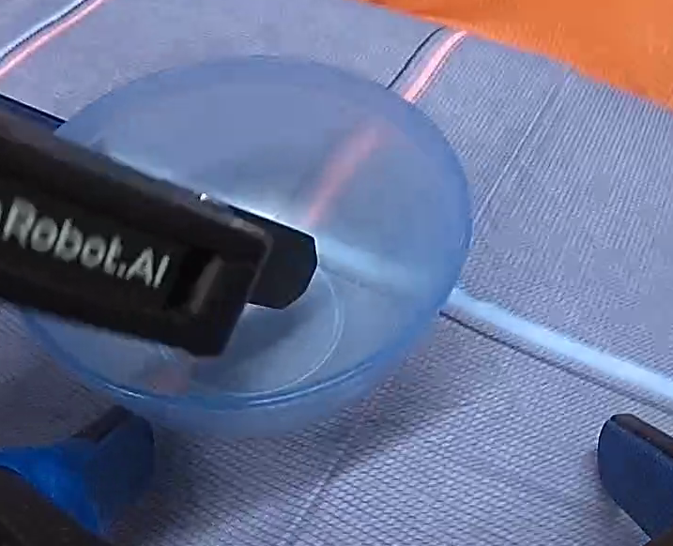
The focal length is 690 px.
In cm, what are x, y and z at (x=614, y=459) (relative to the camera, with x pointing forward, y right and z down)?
(12.2, 5.2, 3.6)

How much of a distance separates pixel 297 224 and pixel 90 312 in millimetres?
103

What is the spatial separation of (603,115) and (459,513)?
15.0 centimetres

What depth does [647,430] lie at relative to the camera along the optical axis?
0.380 ft

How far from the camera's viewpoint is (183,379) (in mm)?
163

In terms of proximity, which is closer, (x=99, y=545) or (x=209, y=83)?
(x=99, y=545)

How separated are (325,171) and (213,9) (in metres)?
0.121

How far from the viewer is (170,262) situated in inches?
4.05

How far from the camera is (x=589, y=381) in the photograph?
0.541ft

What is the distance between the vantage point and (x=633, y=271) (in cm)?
18.5

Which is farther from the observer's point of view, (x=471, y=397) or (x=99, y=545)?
(x=471, y=397)

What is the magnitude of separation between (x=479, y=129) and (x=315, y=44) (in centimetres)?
7.3

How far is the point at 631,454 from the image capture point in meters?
0.115

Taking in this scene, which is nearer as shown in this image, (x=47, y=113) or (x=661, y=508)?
(x=661, y=508)

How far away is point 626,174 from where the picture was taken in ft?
0.686

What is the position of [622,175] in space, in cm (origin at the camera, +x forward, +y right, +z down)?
(20.9, 9.1, -3.1)

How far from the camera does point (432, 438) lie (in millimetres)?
157

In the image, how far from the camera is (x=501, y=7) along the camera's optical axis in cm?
62.1

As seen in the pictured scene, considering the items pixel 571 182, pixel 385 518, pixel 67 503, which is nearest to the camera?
pixel 67 503

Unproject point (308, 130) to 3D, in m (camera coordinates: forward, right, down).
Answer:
(0.184, -0.008, -0.038)

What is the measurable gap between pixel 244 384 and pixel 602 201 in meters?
0.119

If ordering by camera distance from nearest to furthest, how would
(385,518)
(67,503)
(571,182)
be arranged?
(67,503)
(385,518)
(571,182)

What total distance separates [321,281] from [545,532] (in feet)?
0.278
